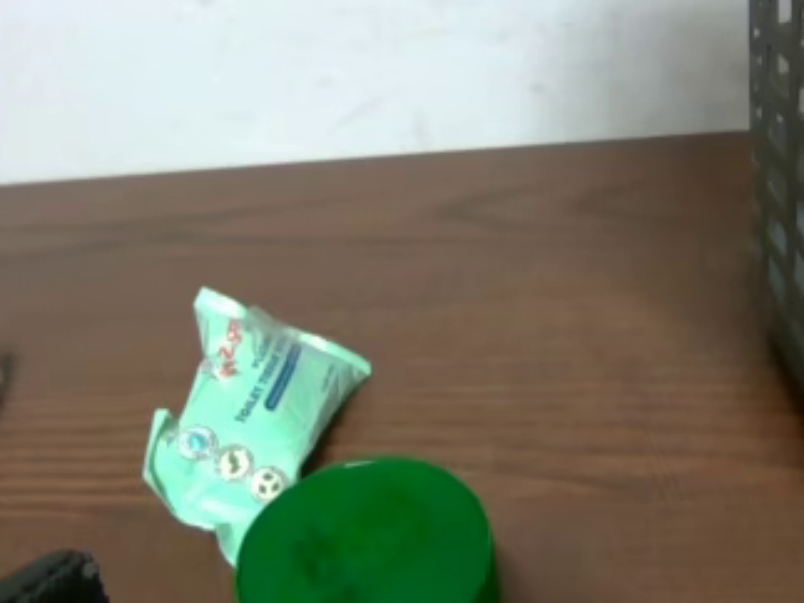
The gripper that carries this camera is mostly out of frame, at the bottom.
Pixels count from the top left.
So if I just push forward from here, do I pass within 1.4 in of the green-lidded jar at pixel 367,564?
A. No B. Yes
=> A
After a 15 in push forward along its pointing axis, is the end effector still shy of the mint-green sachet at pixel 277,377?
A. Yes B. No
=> B
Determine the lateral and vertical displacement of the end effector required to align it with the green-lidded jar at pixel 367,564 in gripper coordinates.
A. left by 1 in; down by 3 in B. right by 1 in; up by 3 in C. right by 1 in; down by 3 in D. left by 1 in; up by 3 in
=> A
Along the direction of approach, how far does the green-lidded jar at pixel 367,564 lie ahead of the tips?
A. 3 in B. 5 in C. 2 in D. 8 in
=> A
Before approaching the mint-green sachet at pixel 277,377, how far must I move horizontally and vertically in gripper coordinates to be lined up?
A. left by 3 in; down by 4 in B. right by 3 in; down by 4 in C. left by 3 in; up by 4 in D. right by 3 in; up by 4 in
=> A
